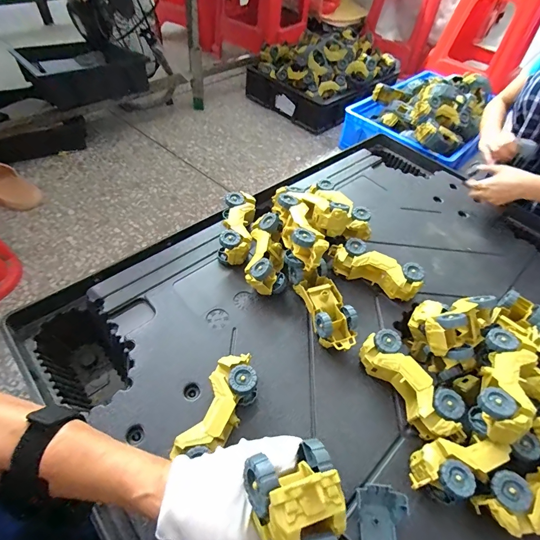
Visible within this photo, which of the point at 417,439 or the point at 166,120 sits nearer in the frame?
the point at 417,439

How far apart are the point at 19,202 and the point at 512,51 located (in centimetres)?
184.4

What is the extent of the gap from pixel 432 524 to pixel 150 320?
49.0 centimetres

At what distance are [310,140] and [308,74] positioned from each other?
233mm

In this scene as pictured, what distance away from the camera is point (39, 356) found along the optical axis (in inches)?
21.18

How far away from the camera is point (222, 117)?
126.1cm

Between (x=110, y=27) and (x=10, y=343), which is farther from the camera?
(x=110, y=27)

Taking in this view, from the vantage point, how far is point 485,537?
0.402 m

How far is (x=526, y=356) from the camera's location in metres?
0.456

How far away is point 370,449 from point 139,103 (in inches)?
51.72

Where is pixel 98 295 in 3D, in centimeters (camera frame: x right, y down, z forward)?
(-30.3, 4.5, 58.0)

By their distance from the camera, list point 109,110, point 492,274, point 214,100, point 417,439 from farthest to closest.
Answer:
1. point 214,100
2. point 109,110
3. point 492,274
4. point 417,439

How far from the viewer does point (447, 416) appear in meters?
0.441

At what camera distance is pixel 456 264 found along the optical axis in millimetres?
696

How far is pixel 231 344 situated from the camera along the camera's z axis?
53.6 centimetres

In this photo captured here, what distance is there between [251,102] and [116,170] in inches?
24.97

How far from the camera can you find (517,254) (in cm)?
72.9

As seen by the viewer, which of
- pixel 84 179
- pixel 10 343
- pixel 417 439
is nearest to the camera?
pixel 417 439

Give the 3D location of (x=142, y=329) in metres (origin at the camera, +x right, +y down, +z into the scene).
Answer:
(-0.213, 0.100, 0.548)

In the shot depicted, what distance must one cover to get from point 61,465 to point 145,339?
0.292 m

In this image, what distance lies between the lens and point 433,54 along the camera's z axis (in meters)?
1.489

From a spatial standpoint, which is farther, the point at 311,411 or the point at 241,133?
the point at 241,133

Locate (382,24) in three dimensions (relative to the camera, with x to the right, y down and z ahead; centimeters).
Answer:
(54.6, -119.5, 158.8)
